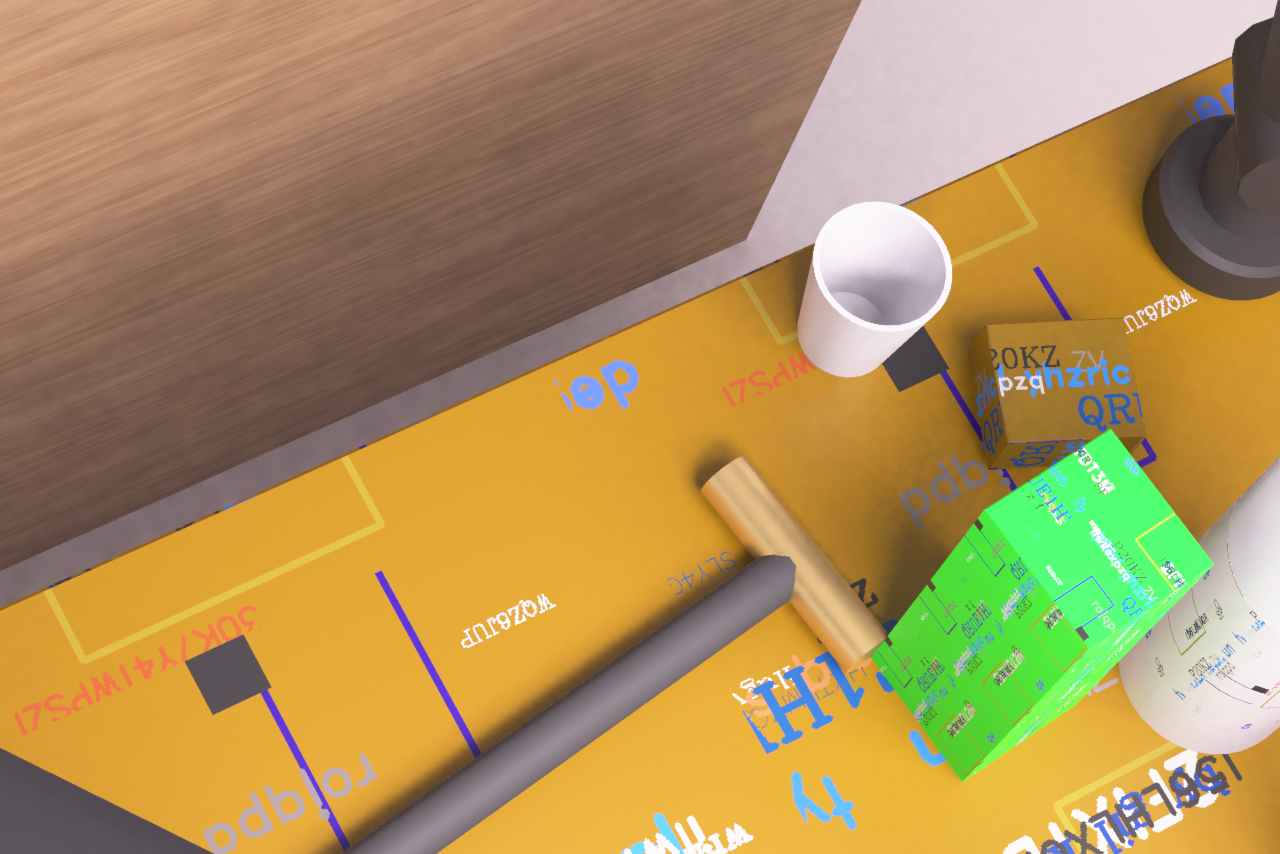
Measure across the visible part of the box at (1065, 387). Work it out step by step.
True size ≈ 7.7 cm
Edges: (976, 401), (1134, 378)
Size in the image = sqrt((1134 - 976)^2 + (401 - 378)^2) = 160 px
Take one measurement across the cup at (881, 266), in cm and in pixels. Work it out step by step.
True size ≈ 8.8 cm
Edges: (802, 346), (927, 222)
Size in the image = sqrt((927 - 802)^2 + (346 - 222)^2) = 176 px
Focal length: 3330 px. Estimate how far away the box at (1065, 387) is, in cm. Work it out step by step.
Distance = focal length * true size / size in the image = 3330 * 7.7 / 160 = 160.3 cm
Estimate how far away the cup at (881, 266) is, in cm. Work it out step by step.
Distance = focal length * true size / size in the image = 3330 * 8.8 / 176 = 166.5 cm
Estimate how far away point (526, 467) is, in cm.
157.5
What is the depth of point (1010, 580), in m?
1.40
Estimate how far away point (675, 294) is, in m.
2.56
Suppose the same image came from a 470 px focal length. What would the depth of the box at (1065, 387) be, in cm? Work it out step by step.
Distance = focal length * true size / size in the image = 470 * 7.7 / 160 = 22.6 cm
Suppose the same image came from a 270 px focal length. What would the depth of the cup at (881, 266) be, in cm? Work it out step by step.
Distance = focal length * true size / size in the image = 270 * 8.8 / 176 = 13.5 cm
